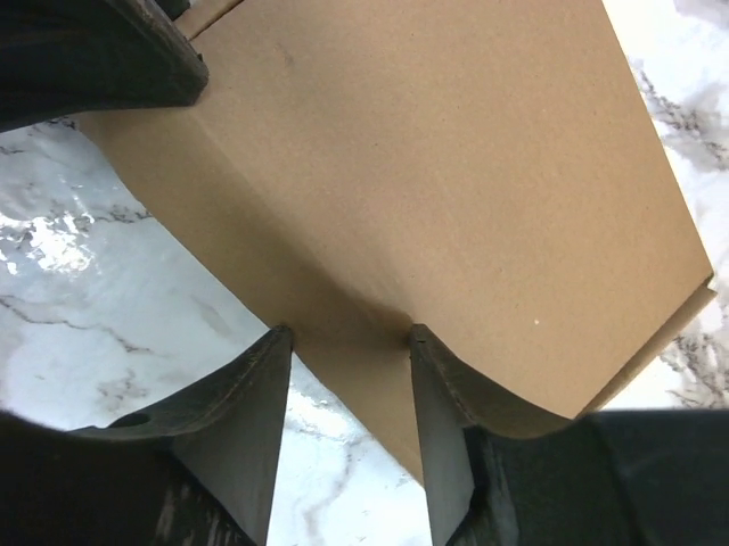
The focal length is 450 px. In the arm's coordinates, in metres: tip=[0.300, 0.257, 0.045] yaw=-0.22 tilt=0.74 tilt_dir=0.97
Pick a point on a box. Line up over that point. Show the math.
Box: pixel (456, 148)
Spot straight below the gripper: (347, 332)
Offset right in the picture ≈ 0.038 m
Offset up in the picture ≈ 0.061 m
Picture right, in the arm's axes = (cos(yaw), sin(yaw)) = (cos(-0.22), sin(-0.22)) = (0.976, -0.218)
Picture up, in the arm's axes = (-sin(yaw), cos(yaw)) = (0.218, 0.976)
Move = offset right × picture right + offset up × picture up = 0.038 × (0.976, -0.218) + 0.061 × (0.218, 0.976) = (0.050, 0.051) m
Goal = tip + move = (0.300, 0.257) + (0.050, 0.051) = (0.350, 0.308) m
Distance to move = √(0.050² + 0.051²) = 0.071 m
Lined up before the move (within 0.02 m)? 0.071 ≥ 0.02, so no
